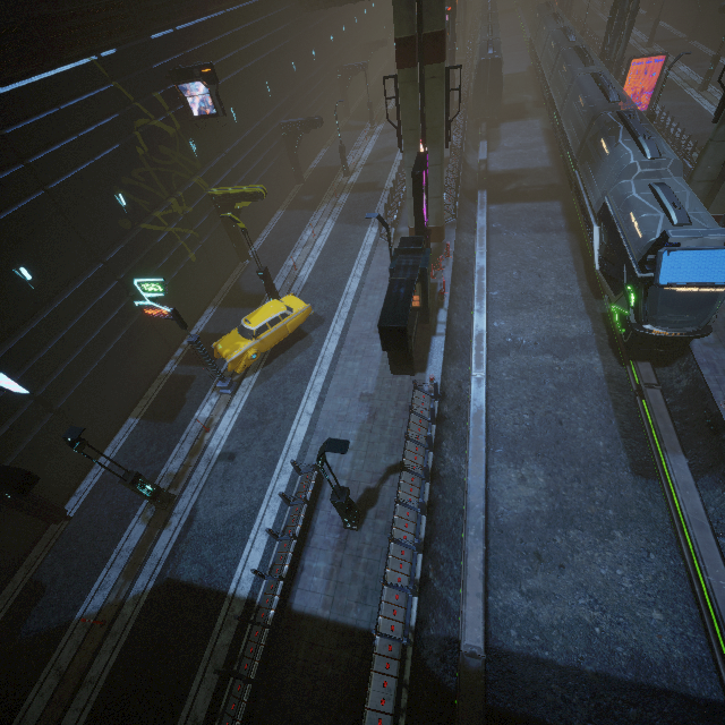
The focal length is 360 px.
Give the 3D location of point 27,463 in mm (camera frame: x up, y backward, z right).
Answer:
(-3802, -13594, -12553)

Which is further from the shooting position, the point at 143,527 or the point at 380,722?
the point at 143,527

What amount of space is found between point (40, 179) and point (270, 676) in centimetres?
1859

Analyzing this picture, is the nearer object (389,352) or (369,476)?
(369,476)

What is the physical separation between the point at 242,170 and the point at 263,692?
27781 mm

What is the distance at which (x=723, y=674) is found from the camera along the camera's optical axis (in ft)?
31.2

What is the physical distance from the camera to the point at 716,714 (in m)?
9.21

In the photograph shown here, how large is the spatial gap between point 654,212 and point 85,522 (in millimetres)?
27796

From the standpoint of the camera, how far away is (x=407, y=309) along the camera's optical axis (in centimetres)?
1384

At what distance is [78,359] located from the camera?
15.2 m

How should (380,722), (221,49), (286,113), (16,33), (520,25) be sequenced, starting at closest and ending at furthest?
(380,722)
(16,33)
(221,49)
(286,113)
(520,25)

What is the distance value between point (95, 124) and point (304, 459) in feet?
54.6

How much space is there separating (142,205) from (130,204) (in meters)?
0.65

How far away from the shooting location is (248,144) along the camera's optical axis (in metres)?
25.7

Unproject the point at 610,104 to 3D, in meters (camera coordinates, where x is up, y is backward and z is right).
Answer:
(16.11, -22.66, 15.47)

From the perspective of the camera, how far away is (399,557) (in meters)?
11.2

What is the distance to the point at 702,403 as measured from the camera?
13844 millimetres

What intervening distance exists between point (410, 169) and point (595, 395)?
14.9m

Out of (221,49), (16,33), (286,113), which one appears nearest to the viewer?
(16,33)

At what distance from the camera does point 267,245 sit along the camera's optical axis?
26625mm

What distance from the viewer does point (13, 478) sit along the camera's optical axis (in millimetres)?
10203

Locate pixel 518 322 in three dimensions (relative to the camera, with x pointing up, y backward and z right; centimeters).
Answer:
(212, -1909, 820)

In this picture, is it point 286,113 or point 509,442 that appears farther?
point 286,113
